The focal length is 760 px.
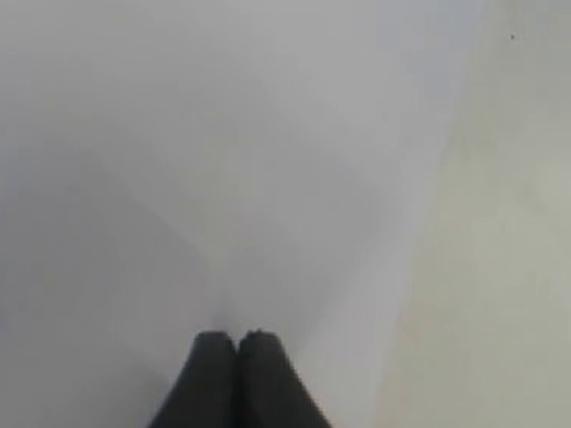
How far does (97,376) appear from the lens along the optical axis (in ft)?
0.390

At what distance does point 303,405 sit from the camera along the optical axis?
0.307ft

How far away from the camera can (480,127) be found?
0.181 m

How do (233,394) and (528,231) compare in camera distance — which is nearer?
(233,394)

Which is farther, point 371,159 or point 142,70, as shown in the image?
point 371,159

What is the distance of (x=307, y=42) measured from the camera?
0.496ft

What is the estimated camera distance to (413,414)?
0.527 ft

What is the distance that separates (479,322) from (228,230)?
0.228ft

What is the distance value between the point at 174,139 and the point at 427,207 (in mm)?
63

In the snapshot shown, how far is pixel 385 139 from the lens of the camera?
0.532 ft

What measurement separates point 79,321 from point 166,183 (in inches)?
1.09

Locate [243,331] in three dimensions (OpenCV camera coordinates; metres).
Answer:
(-0.008, 0.021, 0.136)

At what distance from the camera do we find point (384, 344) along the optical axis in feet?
0.515

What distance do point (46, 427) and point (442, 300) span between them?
9.0 centimetres

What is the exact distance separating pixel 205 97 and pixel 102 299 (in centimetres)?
4.1

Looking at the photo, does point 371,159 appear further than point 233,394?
Yes

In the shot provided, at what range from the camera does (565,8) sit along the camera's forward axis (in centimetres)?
20.6

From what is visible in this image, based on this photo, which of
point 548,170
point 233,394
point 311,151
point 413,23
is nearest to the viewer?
point 233,394

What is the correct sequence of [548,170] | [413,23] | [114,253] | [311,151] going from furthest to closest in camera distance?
[548,170]
[413,23]
[311,151]
[114,253]

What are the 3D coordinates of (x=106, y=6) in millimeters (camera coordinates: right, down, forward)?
(-30, -35, 125)

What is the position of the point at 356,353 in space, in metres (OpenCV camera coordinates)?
(0.014, 0.027, 0.152)

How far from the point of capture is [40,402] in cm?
11.3

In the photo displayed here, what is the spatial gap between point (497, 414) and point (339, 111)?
0.078m
